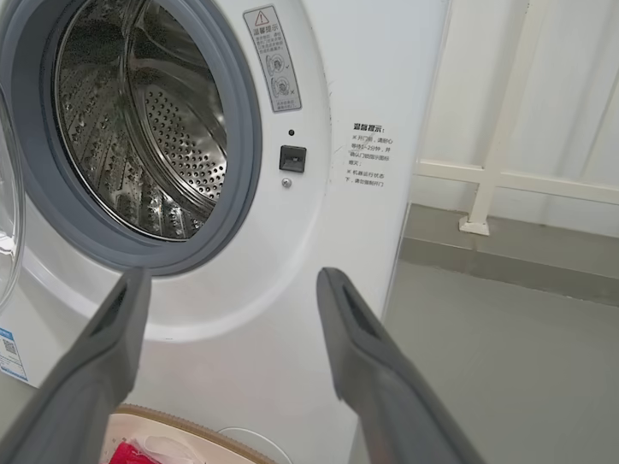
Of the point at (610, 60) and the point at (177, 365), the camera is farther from the point at (610, 60).
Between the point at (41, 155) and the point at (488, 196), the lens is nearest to the point at (41, 155).
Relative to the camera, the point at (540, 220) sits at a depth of 138.1 centimeters.
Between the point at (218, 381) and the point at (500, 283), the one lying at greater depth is the point at (500, 283).
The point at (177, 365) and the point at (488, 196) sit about 102.6 centimeters from each other.
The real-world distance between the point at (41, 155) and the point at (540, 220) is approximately 134.9 centimeters.
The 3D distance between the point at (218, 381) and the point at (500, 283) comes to 93.8 centimeters.
